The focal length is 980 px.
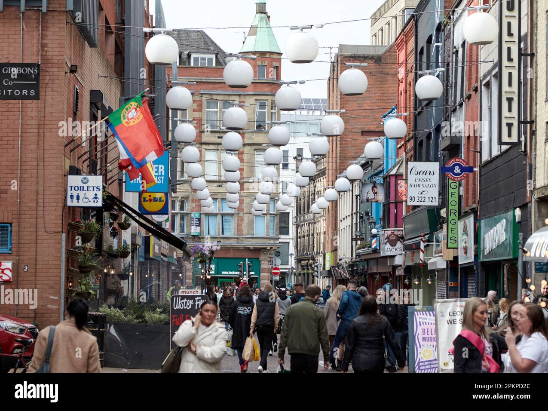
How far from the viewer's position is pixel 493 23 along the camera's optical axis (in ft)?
60.4

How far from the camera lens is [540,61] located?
22.7 meters

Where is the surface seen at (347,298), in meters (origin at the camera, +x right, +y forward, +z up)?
(1.48, 19.75, -1.87)

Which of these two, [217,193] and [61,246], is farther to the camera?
[217,193]

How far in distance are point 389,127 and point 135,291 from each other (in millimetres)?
7990

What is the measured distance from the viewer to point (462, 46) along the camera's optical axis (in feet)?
108

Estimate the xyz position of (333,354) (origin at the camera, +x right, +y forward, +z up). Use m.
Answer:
(1.27, 20.78, -3.17)

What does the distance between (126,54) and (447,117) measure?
1218cm

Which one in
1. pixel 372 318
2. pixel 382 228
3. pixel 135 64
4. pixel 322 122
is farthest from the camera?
pixel 382 228

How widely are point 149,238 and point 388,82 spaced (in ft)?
106

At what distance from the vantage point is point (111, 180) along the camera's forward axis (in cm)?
3126

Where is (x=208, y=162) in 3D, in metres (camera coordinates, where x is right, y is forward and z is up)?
(-5.20, 77.68, 3.40)

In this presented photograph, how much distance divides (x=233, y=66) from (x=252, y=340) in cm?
604

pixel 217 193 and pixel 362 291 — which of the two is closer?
pixel 362 291

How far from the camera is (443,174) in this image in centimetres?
3529

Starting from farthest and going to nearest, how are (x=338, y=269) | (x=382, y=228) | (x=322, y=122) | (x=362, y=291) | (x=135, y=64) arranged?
1. (x=338, y=269)
2. (x=382, y=228)
3. (x=135, y=64)
4. (x=322, y=122)
5. (x=362, y=291)

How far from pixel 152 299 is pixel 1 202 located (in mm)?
3939

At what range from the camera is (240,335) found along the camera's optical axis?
803 inches

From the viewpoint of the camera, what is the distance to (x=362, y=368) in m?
12.8

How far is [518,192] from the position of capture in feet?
81.0

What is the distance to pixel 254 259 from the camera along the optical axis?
76.8 meters

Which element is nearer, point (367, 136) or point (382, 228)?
point (382, 228)

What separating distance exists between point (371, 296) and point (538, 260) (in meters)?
8.13
